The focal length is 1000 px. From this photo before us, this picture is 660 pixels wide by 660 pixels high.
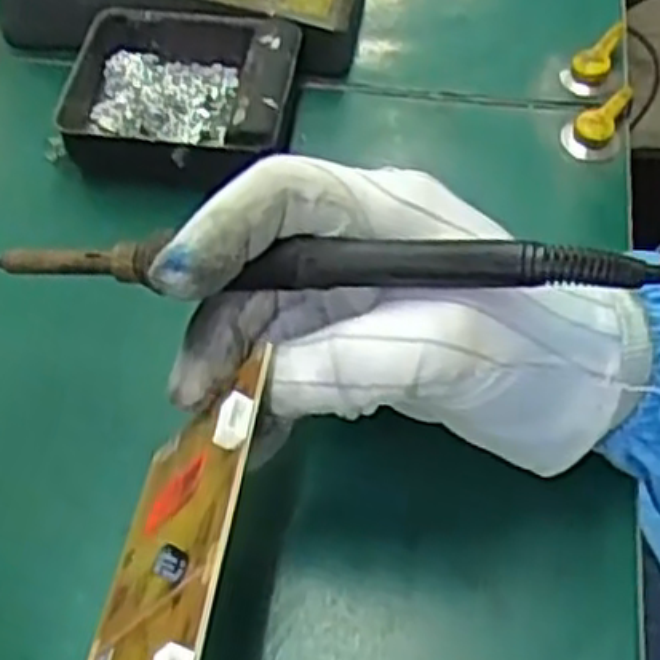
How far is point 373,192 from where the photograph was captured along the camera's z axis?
283mm

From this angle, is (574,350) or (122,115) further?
(122,115)

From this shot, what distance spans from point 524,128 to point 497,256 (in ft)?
0.624

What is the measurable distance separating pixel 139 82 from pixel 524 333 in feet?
0.788

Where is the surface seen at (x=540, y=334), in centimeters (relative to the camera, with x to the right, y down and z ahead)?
(5.8, 0.1, 27.7)

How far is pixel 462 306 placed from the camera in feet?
0.885

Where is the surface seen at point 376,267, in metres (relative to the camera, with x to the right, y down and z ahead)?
(0.013, -0.017, 0.276)

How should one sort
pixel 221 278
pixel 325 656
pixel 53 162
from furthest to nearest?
pixel 53 162 → pixel 325 656 → pixel 221 278

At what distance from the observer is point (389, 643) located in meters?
0.309

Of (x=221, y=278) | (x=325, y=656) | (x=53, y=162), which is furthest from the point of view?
(x=53, y=162)

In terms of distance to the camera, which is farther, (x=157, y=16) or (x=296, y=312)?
(x=157, y=16)

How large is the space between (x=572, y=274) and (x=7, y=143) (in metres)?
0.281

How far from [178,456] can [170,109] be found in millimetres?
192

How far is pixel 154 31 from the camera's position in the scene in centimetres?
44.8

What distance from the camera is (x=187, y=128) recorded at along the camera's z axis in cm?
43.0

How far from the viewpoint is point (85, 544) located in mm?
327

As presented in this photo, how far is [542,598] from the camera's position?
319mm

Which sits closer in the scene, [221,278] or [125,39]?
[221,278]

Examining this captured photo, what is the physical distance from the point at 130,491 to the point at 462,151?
207 millimetres

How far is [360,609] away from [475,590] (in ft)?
0.123

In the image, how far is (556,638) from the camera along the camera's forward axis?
312mm

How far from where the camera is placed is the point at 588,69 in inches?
17.29

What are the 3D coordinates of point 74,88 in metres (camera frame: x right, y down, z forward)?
(-0.113, -0.107, 0.435)
